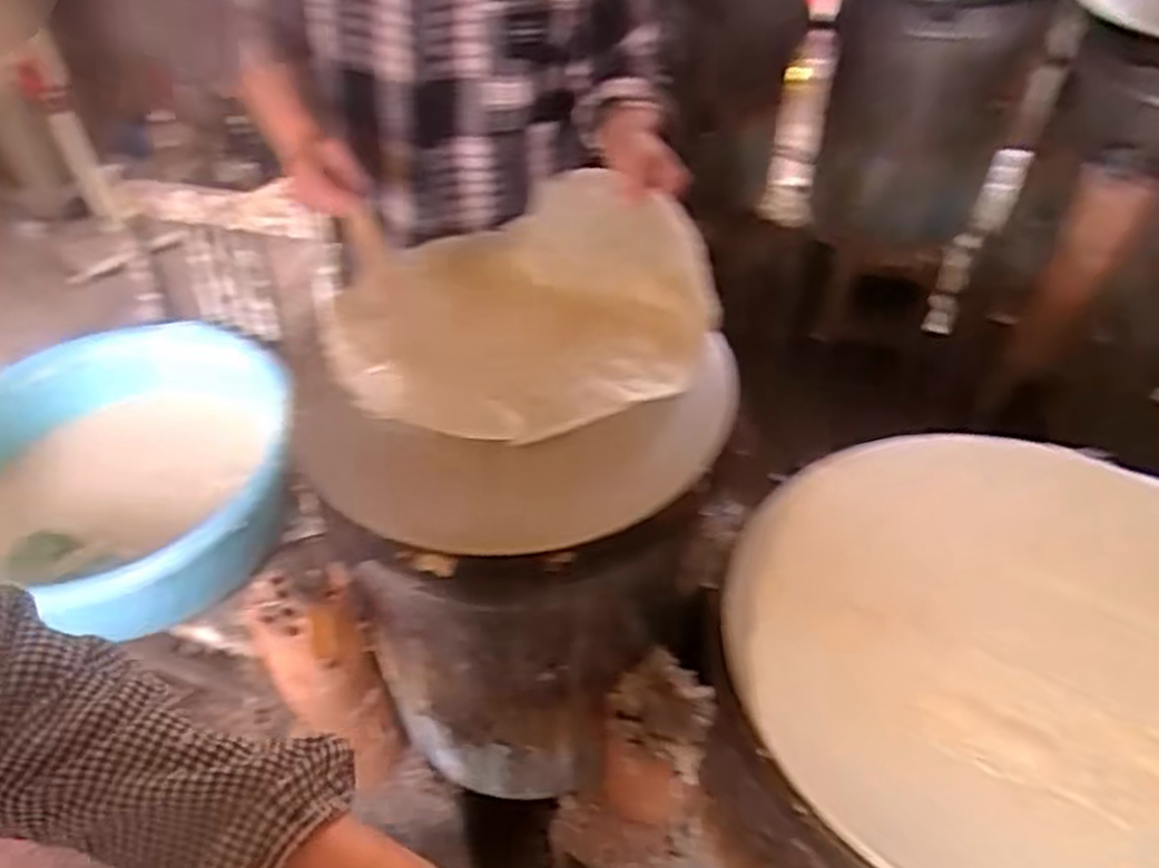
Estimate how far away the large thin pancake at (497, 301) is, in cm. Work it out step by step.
Edges: (339, 383), (706, 253)
Actual size ~ 37.5 cm
Size in pixels = sqrt((706 - 339)**2 + (383 - 253)**2) = 389 px
Focal length ~ 840 px
Distance = focal length * actual size / size in pixels = 840 * 37.5 / 389 = 81.0 cm
